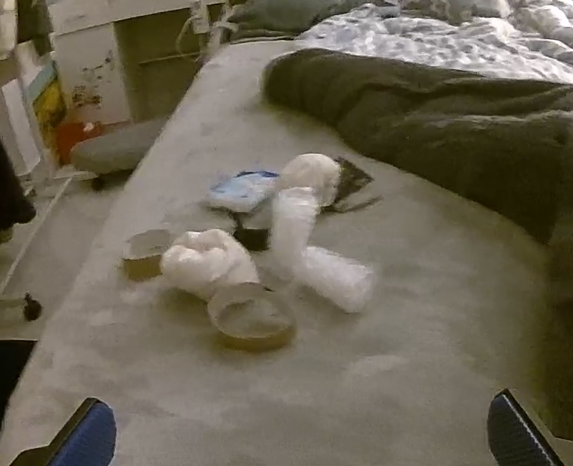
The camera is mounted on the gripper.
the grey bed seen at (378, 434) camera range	9.4 in
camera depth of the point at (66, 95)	69.9 in
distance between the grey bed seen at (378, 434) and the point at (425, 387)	1.8 in
